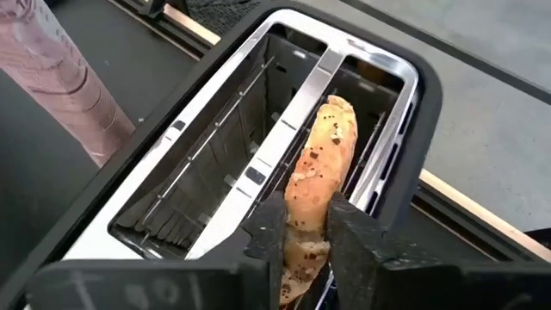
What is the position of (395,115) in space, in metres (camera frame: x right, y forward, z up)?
(0.058, 0.141, 0.020)

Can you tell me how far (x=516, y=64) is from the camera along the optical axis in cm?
151.2

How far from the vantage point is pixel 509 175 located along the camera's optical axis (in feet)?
4.03

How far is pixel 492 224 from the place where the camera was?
295mm

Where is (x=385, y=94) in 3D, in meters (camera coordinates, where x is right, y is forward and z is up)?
(0.057, 0.150, 0.033)

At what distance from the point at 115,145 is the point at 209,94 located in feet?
0.46

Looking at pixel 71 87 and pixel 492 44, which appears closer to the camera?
pixel 71 87

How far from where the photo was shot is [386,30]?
1.59 m

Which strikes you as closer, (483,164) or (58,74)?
(58,74)

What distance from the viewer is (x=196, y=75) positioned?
145 millimetres

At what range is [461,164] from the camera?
1.24 meters

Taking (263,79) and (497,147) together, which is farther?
(497,147)

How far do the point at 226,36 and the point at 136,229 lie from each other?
0.368 ft

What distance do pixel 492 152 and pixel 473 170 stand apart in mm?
143

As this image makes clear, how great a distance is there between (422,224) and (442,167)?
1090mm

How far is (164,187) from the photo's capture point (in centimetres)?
12.2

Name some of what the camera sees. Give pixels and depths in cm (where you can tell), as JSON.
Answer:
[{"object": "toaster", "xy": [257, 147]}, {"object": "round toasted bread", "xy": [318, 186], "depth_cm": 10.0}]

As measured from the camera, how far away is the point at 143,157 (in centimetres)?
12.9
